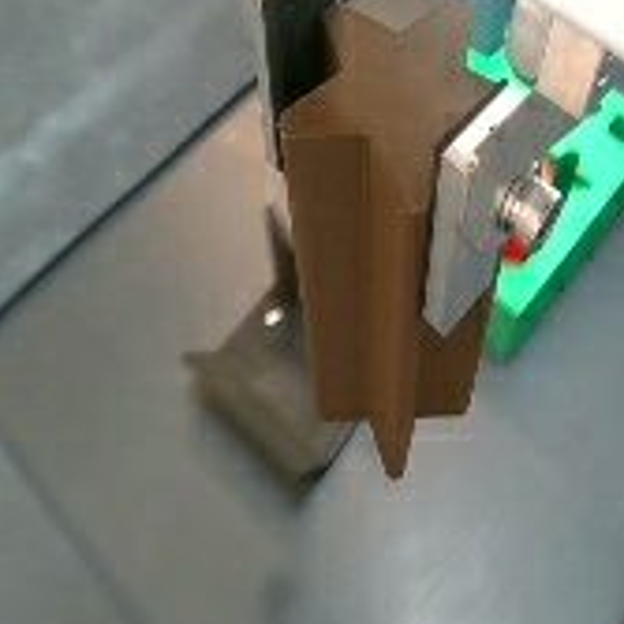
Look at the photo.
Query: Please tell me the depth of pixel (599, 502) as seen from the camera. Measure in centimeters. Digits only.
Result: 40.9
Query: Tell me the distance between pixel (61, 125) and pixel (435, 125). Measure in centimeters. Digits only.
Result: 51.1
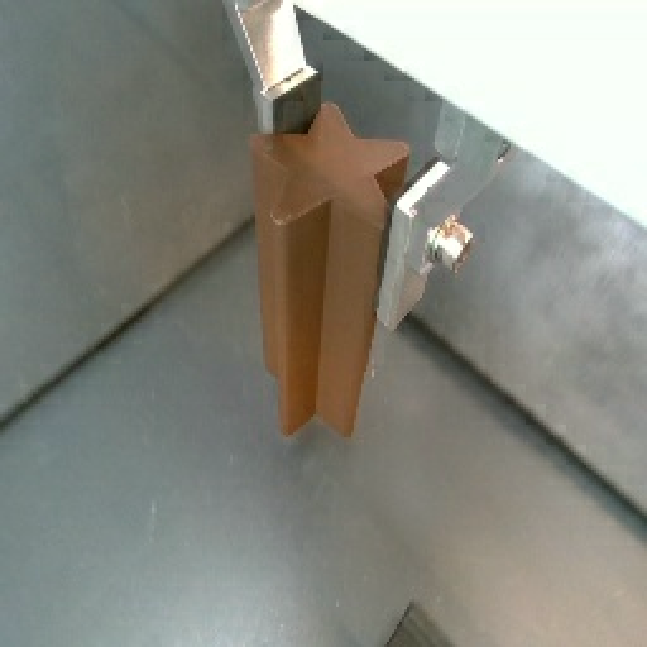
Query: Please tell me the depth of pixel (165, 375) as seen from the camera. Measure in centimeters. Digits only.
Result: 24.6
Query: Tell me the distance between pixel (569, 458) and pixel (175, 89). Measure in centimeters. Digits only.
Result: 30.9
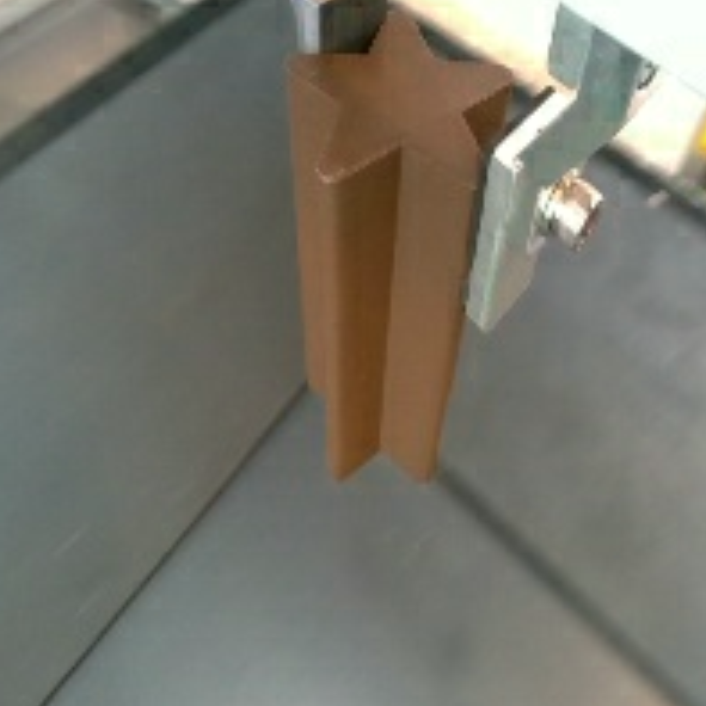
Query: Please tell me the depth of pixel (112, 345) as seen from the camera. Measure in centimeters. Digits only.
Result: 37.8
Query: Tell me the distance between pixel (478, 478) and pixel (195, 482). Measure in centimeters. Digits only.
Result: 20.7
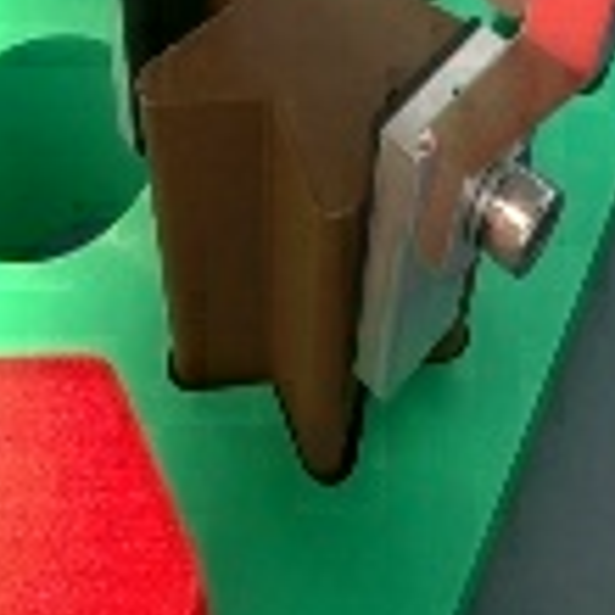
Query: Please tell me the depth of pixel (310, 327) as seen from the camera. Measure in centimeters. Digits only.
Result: 13.1
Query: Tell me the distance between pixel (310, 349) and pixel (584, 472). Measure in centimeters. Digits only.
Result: 10.4
